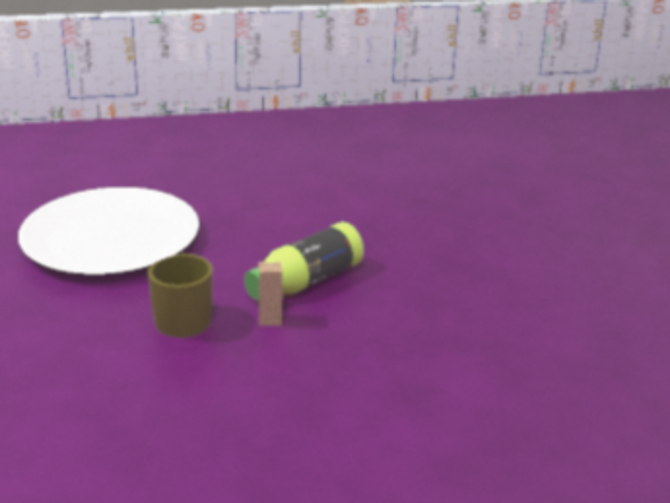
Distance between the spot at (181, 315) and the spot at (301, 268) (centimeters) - 14 cm
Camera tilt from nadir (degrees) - 60°
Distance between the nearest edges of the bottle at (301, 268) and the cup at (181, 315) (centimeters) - 4 cm
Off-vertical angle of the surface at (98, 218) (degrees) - 88°
